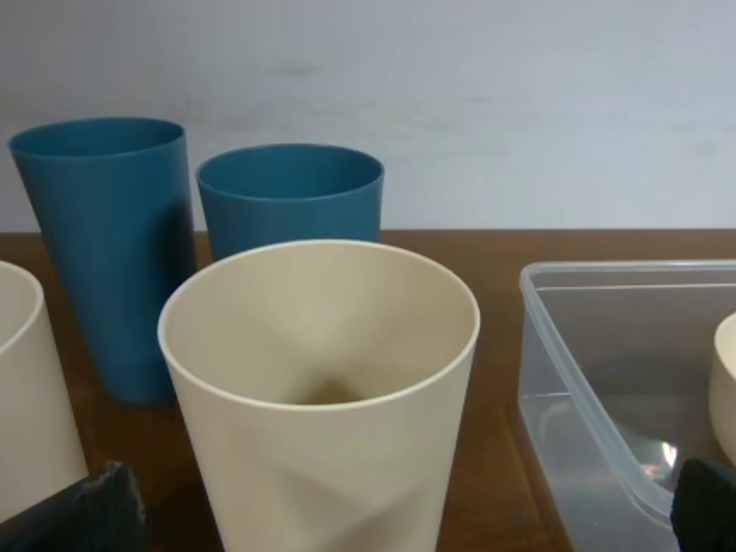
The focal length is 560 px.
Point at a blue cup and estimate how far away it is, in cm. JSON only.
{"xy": [103, 170], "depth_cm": 27.9}
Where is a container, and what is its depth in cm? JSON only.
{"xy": [624, 318], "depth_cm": 35.9}
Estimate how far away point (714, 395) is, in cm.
32.6
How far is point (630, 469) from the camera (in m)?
0.217
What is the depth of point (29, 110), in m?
0.544
